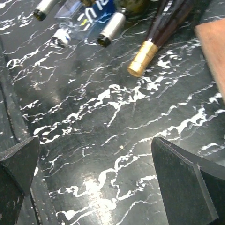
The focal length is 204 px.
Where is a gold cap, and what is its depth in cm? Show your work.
Position in the image: (143, 58)
Endpoints: (132, 74), (152, 42)
Apparent span = sqrt((152 - 132)^2 + (74 - 42)^2) = 38 px
Real span: about 6.9 cm
Distance = focal length * real span / apparent span = 204 * 6.9 / 38 = 37.0 cm
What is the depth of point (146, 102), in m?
0.398
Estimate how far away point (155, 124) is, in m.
0.381
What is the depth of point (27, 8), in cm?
55.9
